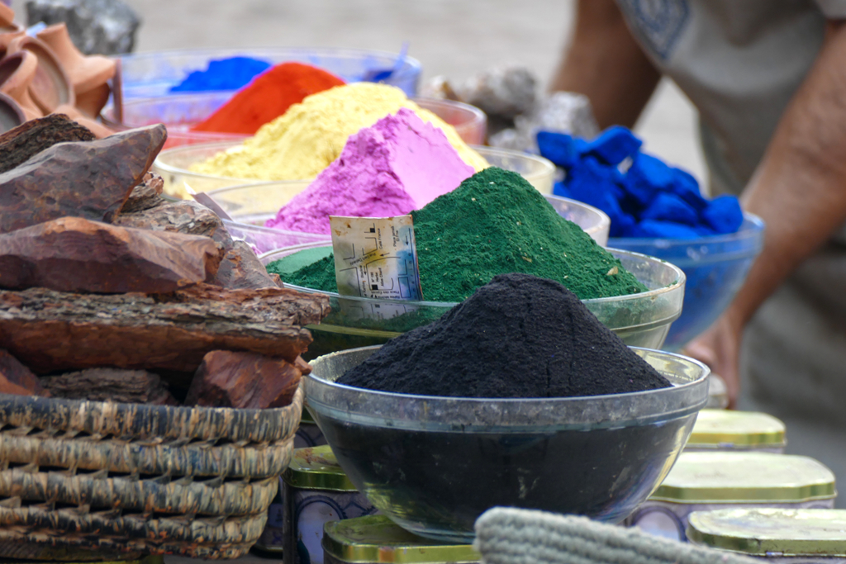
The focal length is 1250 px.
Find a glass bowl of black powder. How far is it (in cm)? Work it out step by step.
Position in the image: (506, 413)
Edges: (317, 423), (706, 399)
Size in pixels = sqrt((706 - 317)**2 + (423 - 399)**2) = 390 px
True size ~ 20.7 cm
Depth = focal length * true size / size in pixels = 1250 * 20.7 / 390 = 66.3 cm
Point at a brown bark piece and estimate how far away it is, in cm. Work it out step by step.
Position in the image: (198, 224)
Edges: (130, 196), (279, 286)
Size in pixels = sqrt((279 - 130)**2 + (286 - 196)**2) = 174 px
True size ~ 9.8 cm
Depth = focal length * true size / size in pixels = 1250 * 9.8 / 174 = 70.4 cm
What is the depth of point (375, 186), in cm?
87.7
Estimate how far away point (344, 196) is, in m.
0.888
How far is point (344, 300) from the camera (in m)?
0.761
